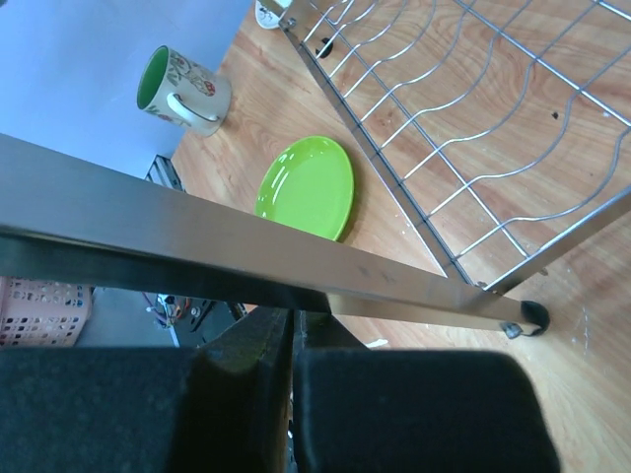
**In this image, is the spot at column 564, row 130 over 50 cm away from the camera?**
No

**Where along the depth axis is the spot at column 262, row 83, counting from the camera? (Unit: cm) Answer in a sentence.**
The camera sees the spot at column 262, row 83 at a depth of 56 cm.

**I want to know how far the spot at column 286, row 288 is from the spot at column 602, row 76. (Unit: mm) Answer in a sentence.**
Between the spot at column 286, row 288 and the spot at column 602, row 76, the distance is 290 mm.

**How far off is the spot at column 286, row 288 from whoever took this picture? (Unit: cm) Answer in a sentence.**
Seen from the camera, the spot at column 286, row 288 lies at a depth of 8 cm.

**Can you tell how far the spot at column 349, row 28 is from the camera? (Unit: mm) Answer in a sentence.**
From where the picture was taken, the spot at column 349, row 28 is about 450 mm away.

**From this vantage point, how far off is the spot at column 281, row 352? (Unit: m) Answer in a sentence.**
The distance between the lens and the spot at column 281, row 352 is 0.08 m.

